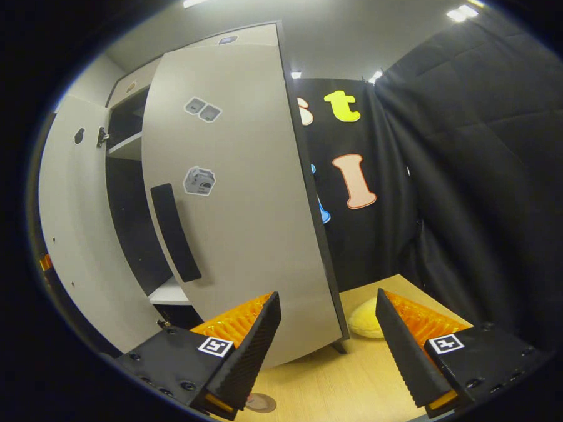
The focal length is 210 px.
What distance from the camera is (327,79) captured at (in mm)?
1049

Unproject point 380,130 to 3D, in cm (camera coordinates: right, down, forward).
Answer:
(58.8, -58.0, 102.9)

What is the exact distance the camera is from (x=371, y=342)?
50.3 cm

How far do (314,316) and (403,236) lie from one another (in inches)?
34.04

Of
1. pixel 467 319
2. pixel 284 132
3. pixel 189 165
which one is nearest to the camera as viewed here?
pixel 189 165

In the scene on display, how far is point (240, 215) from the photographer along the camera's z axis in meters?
0.319

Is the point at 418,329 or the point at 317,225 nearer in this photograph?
the point at 418,329

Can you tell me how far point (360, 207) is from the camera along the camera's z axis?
988mm

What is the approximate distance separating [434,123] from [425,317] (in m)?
1.007

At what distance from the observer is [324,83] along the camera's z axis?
1.044 metres

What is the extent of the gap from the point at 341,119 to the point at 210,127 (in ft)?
3.251

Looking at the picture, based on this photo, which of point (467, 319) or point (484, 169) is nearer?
point (484, 169)

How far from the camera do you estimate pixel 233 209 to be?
0.314 meters

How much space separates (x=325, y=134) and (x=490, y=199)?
90.6 cm

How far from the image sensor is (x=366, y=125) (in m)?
1.053

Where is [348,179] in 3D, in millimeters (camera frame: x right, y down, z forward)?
(347, -194, 995)

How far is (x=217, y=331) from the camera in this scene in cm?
9.2

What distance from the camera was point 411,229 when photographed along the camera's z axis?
95.5 centimetres

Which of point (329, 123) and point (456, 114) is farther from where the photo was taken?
point (329, 123)

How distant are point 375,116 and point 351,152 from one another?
0.378 metres

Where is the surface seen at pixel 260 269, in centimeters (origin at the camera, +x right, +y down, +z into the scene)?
(-4.0, 11.5, 33.3)

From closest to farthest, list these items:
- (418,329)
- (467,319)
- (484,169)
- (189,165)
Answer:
(418,329)
(189,165)
(484,169)
(467,319)

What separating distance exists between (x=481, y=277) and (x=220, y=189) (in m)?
1.071
